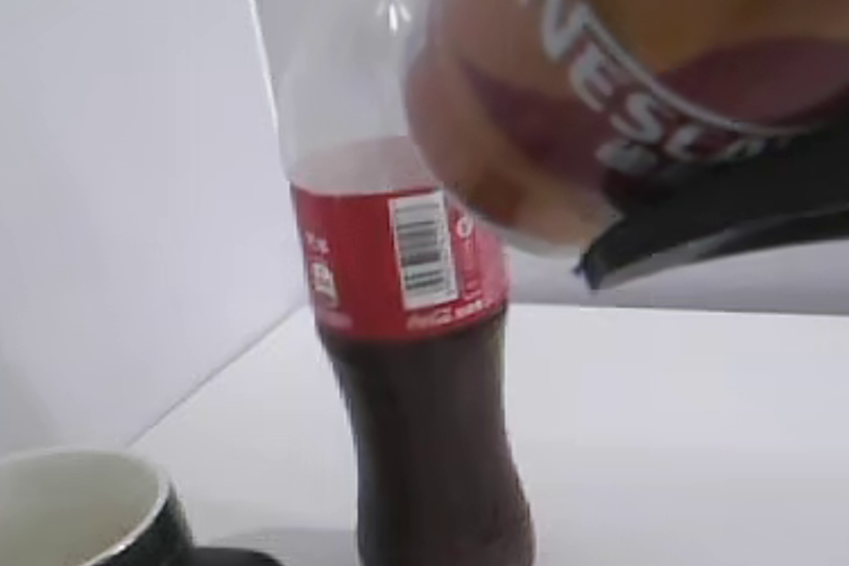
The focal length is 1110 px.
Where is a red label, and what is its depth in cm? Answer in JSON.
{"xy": [406, 268], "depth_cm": 31.6}
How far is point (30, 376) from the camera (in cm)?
45.9
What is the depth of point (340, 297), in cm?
32.3
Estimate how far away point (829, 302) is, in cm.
62.4
